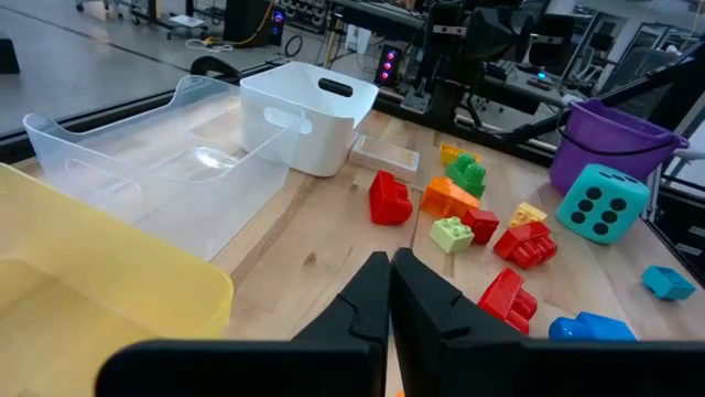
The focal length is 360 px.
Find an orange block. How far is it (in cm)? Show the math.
Position in the image: (446, 200)
Edge pixels: (425, 189), (470, 208)
Size in pixels = √((470 - 425)² + (208 - 189)²) = 49 px
Actual size ≈ 5.4 cm
Distance = focal length × actual size / size in pixels = 360 × 5.4 / 49 = 39.7 cm
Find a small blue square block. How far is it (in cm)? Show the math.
Position in the image: (662, 279)
Edge pixels: (656, 296), (677, 272)
Size in pixels = √((677 - 656)² + (296 - 272)²) = 32 px
Actual size ≈ 3.6 cm
Distance = focal length × actual size / size in pixels = 360 × 3.6 / 32 = 40.5 cm
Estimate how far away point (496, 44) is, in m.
0.443
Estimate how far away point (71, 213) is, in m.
0.209
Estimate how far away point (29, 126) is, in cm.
22.9
